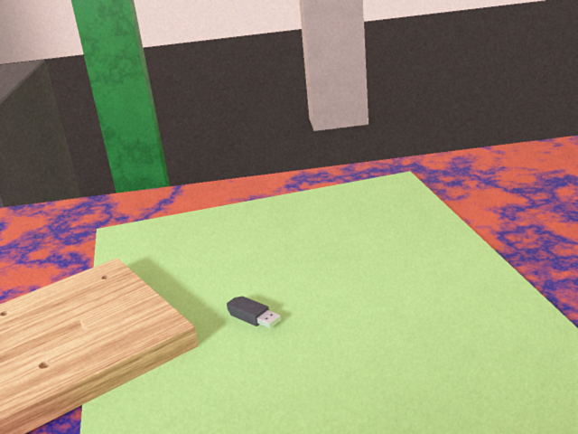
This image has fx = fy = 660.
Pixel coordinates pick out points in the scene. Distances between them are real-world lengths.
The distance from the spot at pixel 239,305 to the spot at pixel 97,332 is 100 mm.
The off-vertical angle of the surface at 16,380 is 90°.
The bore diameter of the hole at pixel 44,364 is 8 mm.
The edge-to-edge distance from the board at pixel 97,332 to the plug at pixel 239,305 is 35 mm.
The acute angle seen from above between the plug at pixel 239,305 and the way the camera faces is 48°.
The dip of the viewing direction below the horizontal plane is 27°.
